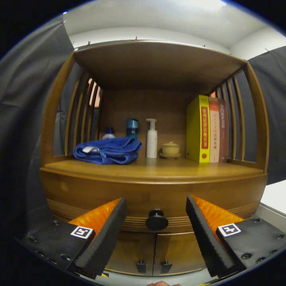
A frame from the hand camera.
Which is further off, pixel (234,117) or pixel (133,178)? pixel (234,117)
Which is further off, pixel (204,136) or pixel (139,227)? pixel (204,136)
Which is further off, pixel (138,59) or pixel (138,213)? pixel (138,59)
Looking at this photo, what's the depth of pixel (186,168) in cm? Number only. 31.5
Straight-line distance, pixel (139,227) to pixel (138,59) in cm? Number only. 55.7
